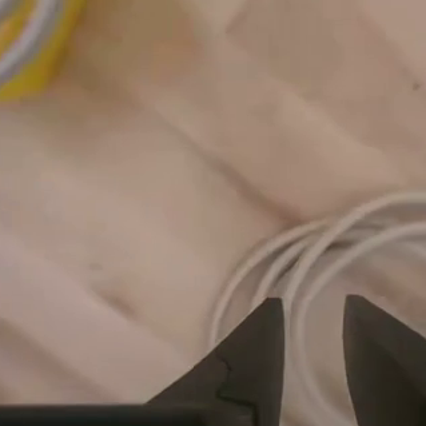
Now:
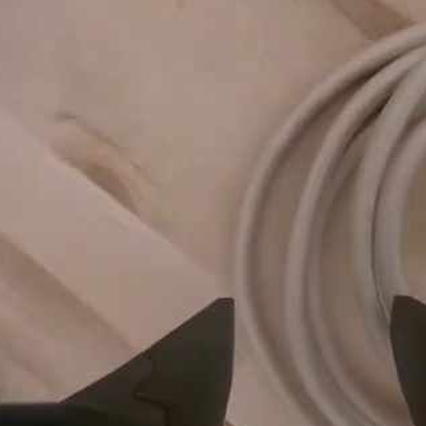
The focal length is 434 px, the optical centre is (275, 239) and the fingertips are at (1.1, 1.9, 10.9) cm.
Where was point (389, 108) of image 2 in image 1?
[297, 265]
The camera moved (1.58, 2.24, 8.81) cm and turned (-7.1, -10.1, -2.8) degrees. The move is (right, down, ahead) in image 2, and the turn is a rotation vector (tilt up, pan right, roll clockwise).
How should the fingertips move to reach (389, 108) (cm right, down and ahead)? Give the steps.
Match in image 1: (297, 265)
Lens distortion: small
Corrected for the turn = (297, 265) rotated by (7.1, 10.1, 2.8) degrees = (375, 214)
Disparity in y = 214 - 108 = 106 px
Pixels from centre = 214 - 239 = -25 px
Depth = (focal length × move down - pixels from centre × move ahead) / disparity = (434 × 2.24 - (-25) × 8.81) / 106 = (972.16 - (-220.25)) / 106 = 1192.41 / 106 = 11.2 cm
Right of the camera = (x - centre x) × depth / focal length = (389 - 275) × 11.2 / 434 = 2.9 cm
Down from the camera = (y - centre y) × depth / focal length = (108 - 239) × 11.2 / 434 = -3.4 cm
Offset = (right, down, depth) - fingertips = (2.9, -3.4, 11.2) - (1.1, 1.9, 10.9) = (1.8, -5.3, 0.3) cm
Between the fingers? no
